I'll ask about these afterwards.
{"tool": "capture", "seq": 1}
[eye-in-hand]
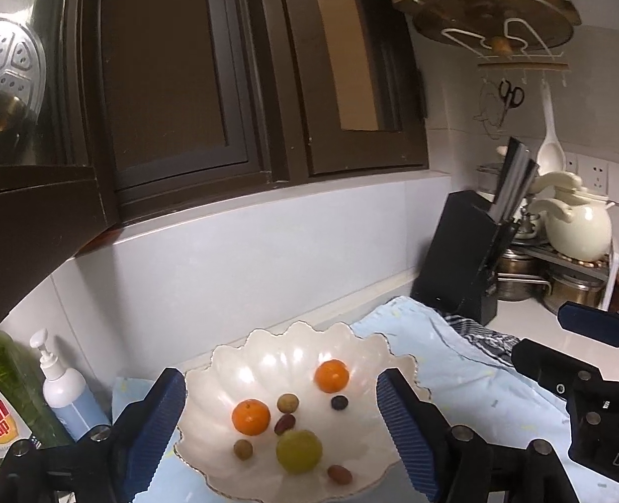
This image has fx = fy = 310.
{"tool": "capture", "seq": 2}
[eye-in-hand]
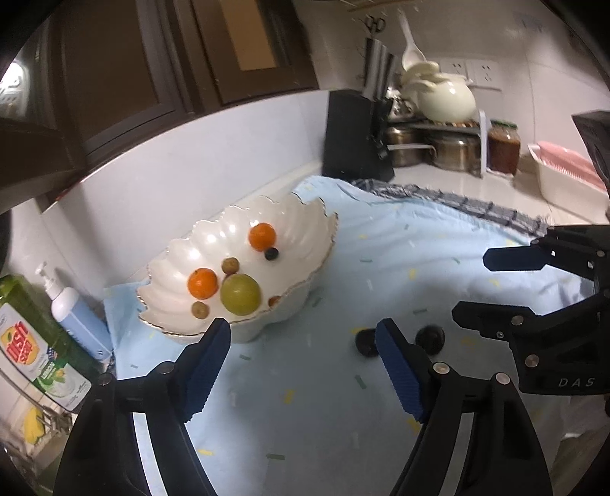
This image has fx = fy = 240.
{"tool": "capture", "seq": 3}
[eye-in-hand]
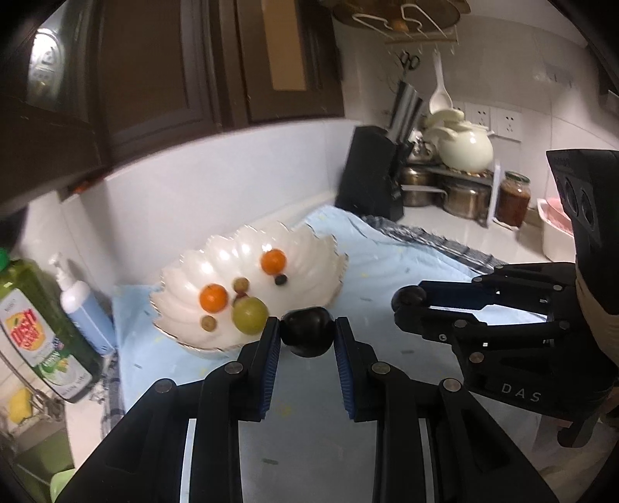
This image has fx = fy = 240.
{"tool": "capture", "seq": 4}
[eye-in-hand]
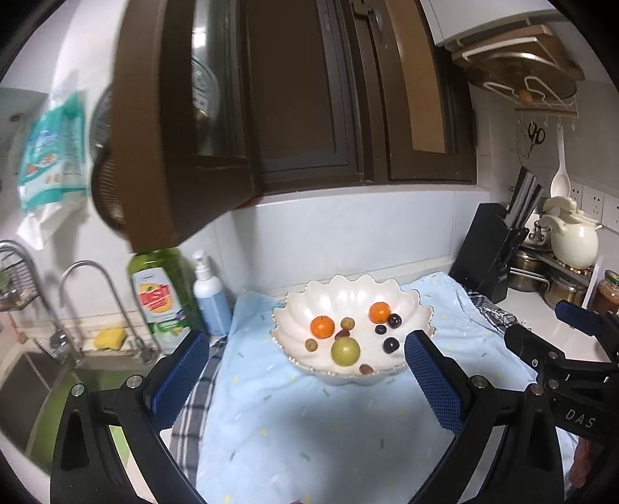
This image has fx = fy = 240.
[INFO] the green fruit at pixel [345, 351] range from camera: 351 mm
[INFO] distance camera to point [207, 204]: 227 mm
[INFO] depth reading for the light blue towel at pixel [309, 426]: 268 mm
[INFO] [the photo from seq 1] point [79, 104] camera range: 225 mm
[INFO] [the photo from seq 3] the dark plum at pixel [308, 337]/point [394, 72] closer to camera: the dark plum at pixel [308, 337]
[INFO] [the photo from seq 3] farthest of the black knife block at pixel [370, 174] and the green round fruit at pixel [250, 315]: the black knife block
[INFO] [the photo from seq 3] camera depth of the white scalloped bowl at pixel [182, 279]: 357 mm
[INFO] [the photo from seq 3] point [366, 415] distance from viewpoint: 64 mm
